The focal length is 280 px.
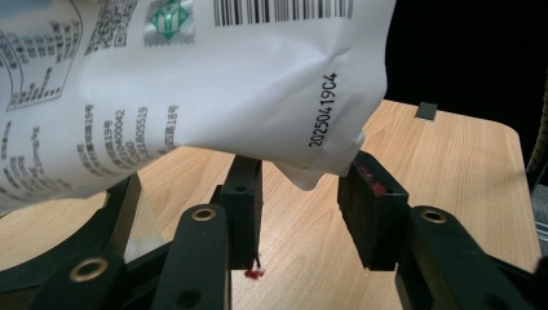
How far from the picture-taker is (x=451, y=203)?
0.733ft

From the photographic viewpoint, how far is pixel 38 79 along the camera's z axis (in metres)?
0.078

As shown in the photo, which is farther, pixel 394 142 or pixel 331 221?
pixel 394 142

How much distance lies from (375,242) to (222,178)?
19.6 centimetres

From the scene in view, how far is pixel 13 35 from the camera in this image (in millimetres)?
78

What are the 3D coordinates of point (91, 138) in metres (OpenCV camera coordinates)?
(-0.047, -0.004, 0.072)

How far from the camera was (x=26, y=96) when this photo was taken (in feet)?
0.258

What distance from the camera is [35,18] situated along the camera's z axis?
76 millimetres

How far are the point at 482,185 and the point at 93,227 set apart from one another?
0.284m

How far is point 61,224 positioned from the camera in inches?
8.39

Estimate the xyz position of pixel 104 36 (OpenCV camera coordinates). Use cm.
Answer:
(-4.5, -3.1, 7.3)

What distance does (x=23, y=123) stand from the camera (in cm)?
7.7

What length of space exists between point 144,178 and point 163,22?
0.706ft

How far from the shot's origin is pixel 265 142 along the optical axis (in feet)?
0.208

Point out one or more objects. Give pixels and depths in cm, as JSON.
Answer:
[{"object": "pouch", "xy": [194, 83], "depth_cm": 7.1}]

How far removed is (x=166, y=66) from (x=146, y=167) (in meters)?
0.223

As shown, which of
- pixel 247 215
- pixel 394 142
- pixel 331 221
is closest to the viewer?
pixel 247 215

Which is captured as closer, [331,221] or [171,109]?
[171,109]
